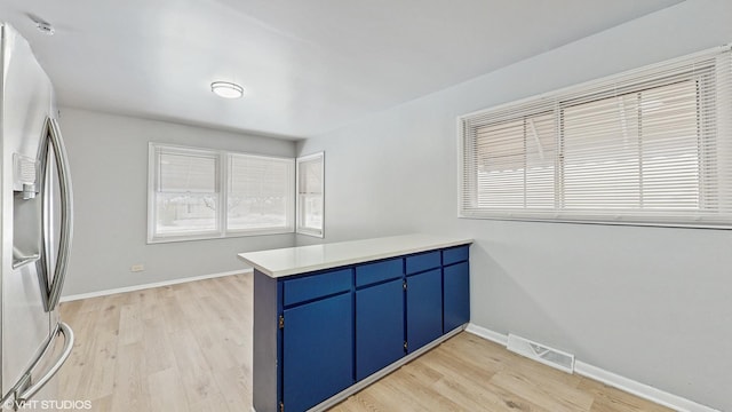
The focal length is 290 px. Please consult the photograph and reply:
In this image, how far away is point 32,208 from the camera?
1.02 m

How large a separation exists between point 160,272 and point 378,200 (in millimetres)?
3470

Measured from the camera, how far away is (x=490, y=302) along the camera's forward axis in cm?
282

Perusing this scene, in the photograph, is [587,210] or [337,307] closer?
[337,307]

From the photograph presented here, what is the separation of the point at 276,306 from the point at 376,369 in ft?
3.25

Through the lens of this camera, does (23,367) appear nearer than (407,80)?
Yes

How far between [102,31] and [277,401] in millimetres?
2807

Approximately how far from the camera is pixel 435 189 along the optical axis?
3299mm

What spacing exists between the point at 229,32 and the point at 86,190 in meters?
3.42

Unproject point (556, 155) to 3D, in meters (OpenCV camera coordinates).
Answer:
(1.58, -0.42, 2.43)

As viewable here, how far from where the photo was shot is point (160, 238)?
4.45 meters

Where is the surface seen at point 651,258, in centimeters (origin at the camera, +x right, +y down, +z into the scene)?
(193, 35, 198)

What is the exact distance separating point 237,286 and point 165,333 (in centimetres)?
152

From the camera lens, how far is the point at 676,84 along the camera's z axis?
6.25 ft

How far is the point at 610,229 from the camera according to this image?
2.16 metres

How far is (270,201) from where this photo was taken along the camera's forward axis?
18.7ft

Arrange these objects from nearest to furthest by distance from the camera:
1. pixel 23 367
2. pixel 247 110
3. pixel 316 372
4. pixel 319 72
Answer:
pixel 23 367 < pixel 316 372 < pixel 319 72 < pixel 247 110

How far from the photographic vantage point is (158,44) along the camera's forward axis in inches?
90.9

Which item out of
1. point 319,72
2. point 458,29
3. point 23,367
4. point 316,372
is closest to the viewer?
point 23,367

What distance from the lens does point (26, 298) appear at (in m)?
0.95

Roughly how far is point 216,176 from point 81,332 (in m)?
2.74

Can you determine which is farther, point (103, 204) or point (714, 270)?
point (103, 204)

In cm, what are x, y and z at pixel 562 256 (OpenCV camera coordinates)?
(159, 41, 238)
